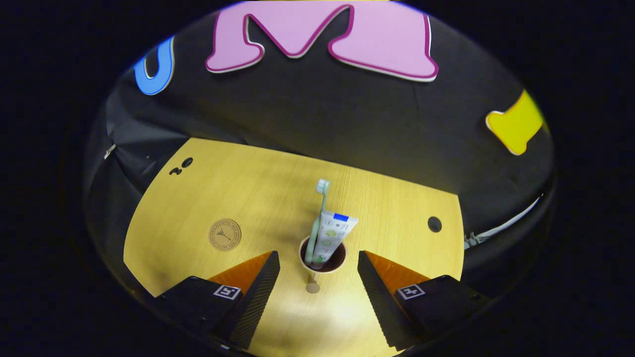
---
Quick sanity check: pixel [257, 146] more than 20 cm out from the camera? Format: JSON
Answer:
{"answer": true}
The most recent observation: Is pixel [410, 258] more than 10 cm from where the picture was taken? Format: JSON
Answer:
{"answer": true}
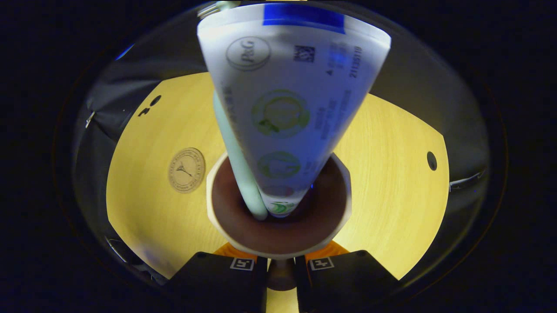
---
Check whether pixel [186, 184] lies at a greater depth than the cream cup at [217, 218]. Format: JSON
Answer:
{"answer": true}
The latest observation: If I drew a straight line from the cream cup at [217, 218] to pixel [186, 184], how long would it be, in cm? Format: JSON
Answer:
{"answer_cm": 19.6}
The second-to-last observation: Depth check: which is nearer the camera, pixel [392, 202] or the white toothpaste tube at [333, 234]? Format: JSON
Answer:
{"answer": "white toothpaste tube at [333, 234]"}
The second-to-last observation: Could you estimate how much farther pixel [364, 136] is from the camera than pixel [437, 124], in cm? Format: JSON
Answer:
{"answer_cm": 10.0}
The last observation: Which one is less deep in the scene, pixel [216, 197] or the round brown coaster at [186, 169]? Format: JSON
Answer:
{"answer": "pixel [216, 197]"}
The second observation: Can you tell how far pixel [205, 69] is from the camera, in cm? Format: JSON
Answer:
{"answer_cm": 31.3}
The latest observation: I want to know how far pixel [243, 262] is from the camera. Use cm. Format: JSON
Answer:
{"answer_cm": 6.1}
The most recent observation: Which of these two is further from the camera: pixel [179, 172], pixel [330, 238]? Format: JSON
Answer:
{"answer": "pixel [179, 172]"}
